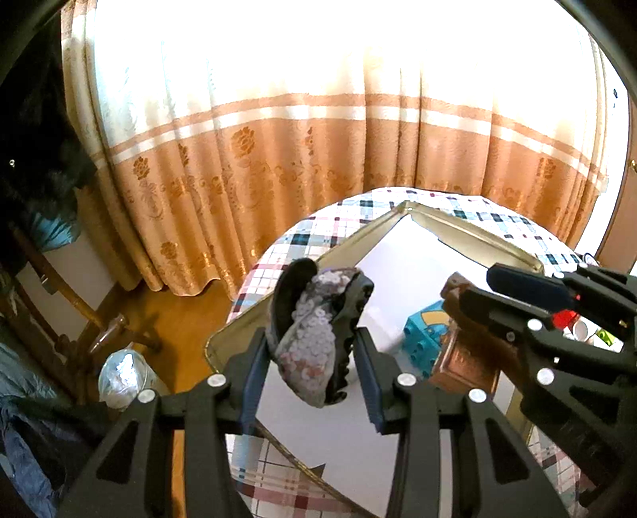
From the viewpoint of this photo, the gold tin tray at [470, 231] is 9.6 in away.
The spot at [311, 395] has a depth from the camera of 3.6 in.
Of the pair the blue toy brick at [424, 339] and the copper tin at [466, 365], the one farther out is the blue toy brick.
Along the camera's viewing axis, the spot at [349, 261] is 9.2 in out.
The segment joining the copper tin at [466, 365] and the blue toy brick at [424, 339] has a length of 1.6 in.
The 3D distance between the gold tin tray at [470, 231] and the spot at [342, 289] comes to 8.9 in.
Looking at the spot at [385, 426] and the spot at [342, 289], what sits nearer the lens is the spot at [385, 426].
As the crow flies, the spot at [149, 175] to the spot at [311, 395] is 33.7 in.
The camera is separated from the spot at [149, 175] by 25.1 in.
